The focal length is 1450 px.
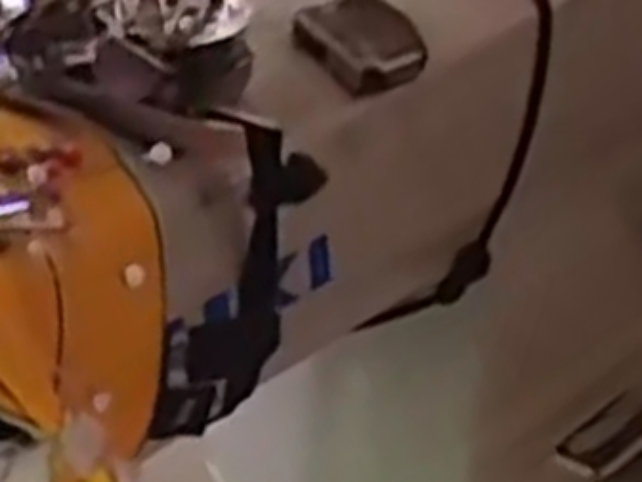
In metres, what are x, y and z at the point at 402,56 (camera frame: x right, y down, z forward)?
(0.018, -0.042, 0.334)

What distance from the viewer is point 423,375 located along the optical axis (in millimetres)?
474

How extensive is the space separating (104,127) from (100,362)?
1.94 inches

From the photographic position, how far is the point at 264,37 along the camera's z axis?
13.30 inches

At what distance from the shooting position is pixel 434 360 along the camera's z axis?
0.473 m

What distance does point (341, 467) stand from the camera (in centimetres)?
48.1

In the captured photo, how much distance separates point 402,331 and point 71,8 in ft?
0.659

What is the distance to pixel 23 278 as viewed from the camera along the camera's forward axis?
26.7 cm

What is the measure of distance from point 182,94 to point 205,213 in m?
0.025

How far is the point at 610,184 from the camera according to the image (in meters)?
0.453

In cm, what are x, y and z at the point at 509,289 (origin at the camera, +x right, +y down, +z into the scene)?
(5.8, 1.5, 46.4)

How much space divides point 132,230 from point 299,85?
0.215ft

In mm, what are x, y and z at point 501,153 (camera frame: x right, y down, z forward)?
(45, -22, 371)

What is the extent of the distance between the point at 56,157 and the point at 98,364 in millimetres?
42

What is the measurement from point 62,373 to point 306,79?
97mm

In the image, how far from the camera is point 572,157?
1.485 feet

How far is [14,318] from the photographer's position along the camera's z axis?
0.263 metres

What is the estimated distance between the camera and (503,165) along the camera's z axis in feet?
1.220
